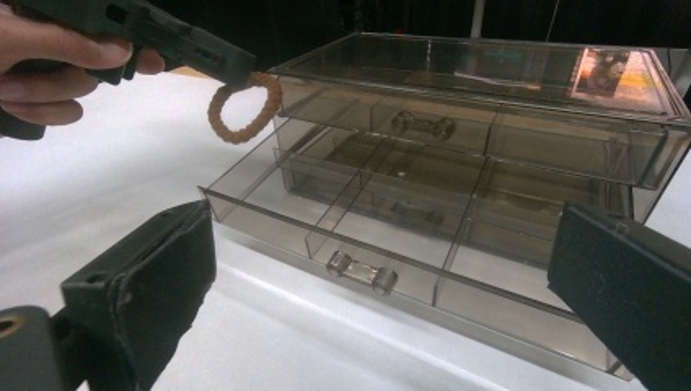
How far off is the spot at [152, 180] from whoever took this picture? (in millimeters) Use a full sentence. From where the picture was taken, the spot at [152, 180] is about 336 mm away.
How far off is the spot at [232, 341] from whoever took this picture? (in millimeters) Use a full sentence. From where the picture was taken, the spot at [232, 341] is about 196 mm away.
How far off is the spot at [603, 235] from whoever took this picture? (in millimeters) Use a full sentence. From where the picture was taken, the spot at [603, 235] is about 74 mm away.
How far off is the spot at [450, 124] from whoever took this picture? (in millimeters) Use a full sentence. From where the picture was taken, the spot at [450, 124] is about 201 mm away.
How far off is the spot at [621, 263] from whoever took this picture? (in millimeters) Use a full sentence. From where the picture was taken, the spot at [621, 263] is about 70 mm away.
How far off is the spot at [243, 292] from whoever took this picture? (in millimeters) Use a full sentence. From where the picture was taken, the spot at [243, 292] is about 223 mm away.
